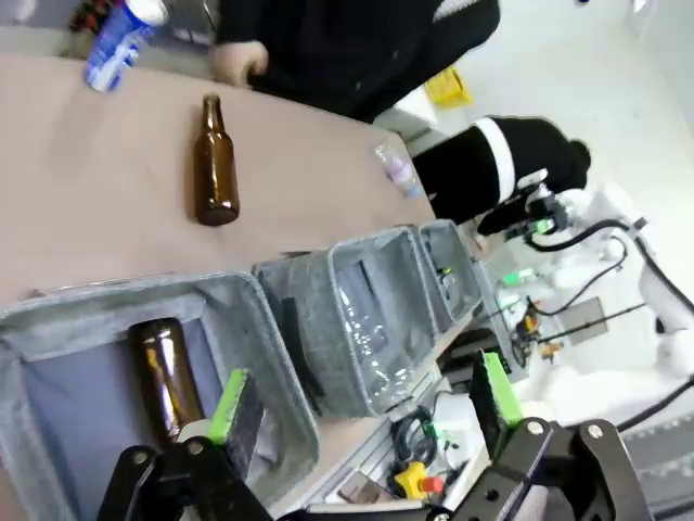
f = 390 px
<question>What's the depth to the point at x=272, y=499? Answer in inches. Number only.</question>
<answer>12.4</answer>
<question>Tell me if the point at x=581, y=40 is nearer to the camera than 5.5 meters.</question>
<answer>Yes</answer>
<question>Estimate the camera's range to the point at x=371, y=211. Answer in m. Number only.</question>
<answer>0.821</answer>
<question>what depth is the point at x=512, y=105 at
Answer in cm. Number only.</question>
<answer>297.0</answer>
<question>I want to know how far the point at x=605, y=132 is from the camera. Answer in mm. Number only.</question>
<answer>2598</answer>
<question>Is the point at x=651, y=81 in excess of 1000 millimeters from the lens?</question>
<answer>Yes</answer>
